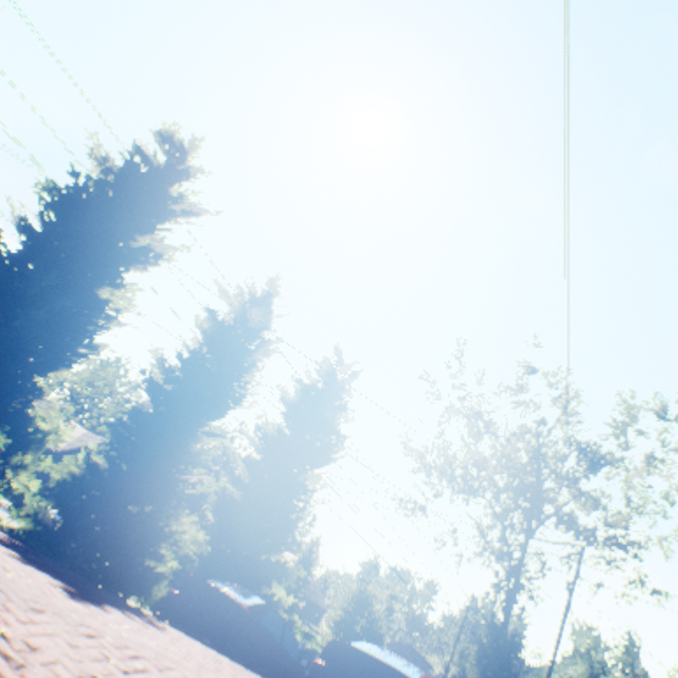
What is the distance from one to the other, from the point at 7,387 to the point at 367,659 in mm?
9128

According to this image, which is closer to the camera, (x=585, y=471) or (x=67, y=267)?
(x=67, y=267)

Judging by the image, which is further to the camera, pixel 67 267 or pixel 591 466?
pixel 591 466

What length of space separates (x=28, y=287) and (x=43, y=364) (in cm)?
184

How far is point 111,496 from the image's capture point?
1561 cm

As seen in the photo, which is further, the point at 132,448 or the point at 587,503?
the point at 587,503

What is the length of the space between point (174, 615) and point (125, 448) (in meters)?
5.28

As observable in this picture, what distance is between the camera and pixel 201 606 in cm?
1162

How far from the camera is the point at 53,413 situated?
13.4 metres

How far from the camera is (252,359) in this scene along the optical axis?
19087 millimetres

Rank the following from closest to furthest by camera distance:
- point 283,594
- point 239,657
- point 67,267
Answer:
point 239,657 < point 67,267 < point 283,594

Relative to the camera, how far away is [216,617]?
37.0 feet

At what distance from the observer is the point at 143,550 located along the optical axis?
50.1 feet

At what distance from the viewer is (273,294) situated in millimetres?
19308

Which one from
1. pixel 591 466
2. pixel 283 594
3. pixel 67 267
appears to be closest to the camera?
pixel 67 267

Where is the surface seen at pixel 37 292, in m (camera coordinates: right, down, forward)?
(-6.30, -0.97, 12.35)

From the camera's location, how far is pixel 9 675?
320 centimetres

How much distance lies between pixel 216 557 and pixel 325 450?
5439 mm

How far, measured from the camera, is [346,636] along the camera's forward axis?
30.4 m

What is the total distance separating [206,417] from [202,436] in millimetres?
630

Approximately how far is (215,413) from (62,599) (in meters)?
11.7

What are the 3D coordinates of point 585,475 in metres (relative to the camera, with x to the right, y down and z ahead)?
(14.54, 7.99, 31.93)

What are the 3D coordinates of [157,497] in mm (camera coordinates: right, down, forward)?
(-5026, 4478, 16176)
